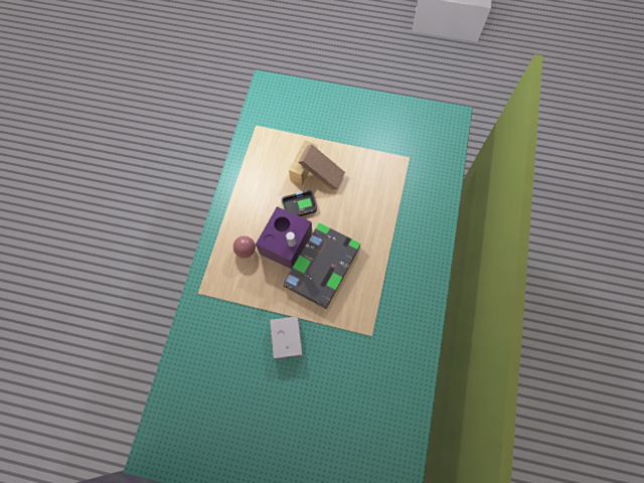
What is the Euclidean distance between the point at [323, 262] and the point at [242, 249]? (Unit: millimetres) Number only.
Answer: 203
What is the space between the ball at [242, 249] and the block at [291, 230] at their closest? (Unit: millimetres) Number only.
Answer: 8
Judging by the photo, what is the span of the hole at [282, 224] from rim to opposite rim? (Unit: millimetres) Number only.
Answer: 40
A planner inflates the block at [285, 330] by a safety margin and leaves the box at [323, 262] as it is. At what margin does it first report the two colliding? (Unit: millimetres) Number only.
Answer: 52
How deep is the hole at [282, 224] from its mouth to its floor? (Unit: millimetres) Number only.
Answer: 30
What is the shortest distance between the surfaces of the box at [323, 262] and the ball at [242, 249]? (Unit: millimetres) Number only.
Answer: 105
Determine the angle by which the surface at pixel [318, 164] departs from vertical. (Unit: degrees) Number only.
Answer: 52
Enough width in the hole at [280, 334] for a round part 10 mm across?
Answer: yes
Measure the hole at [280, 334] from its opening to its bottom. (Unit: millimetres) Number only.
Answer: 4
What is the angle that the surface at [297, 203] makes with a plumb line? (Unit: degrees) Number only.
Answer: 90
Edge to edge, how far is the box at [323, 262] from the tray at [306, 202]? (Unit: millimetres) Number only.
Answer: 41
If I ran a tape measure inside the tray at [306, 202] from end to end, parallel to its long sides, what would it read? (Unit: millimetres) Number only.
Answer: 77
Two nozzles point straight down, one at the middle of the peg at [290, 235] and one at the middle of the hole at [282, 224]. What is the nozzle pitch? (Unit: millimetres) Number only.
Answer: 55
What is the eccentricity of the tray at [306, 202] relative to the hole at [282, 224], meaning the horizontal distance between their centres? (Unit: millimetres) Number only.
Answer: 91
